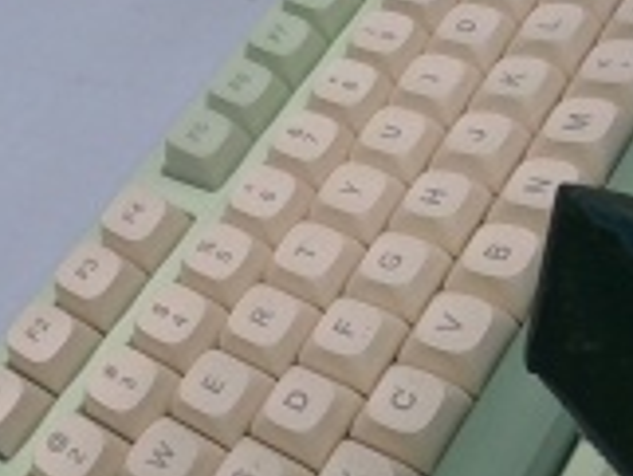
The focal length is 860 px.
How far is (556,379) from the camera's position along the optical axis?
104 mm

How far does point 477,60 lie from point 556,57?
0.018 m

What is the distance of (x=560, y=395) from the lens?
0.103m

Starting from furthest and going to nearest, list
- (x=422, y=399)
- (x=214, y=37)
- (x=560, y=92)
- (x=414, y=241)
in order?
(x=214, y=37) > (x=560, y=92) > (x=414, y=241) > (x=422, y=399)

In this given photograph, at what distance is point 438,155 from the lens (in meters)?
0.206

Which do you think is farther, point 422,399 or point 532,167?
point 532,167

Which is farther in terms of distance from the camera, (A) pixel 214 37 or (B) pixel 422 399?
(A) pixel 214 37

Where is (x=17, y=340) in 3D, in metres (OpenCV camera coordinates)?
(-0.071, 0.024, 0.193)

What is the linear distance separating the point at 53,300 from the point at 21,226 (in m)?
0.090

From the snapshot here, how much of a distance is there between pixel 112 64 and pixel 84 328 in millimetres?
160

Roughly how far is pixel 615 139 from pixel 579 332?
107mm

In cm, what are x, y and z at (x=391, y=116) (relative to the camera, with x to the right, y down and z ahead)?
(1.7, -2.9, 21.4)

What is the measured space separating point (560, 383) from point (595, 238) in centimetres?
1.8

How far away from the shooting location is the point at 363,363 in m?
0.176

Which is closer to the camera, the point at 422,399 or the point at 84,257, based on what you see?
the point at 422,399

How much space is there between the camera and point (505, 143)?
0.201 metres

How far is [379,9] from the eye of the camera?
0.796 ft

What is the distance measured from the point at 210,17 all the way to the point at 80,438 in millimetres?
196

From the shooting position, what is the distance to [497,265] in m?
0.181

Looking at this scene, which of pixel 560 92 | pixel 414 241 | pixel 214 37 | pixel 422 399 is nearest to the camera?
pixel 422 399

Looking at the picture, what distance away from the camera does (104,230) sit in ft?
0.684

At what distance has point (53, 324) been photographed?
19.5 cm

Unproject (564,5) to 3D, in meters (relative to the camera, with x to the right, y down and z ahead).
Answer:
(0.058, -0.056, 0.223)
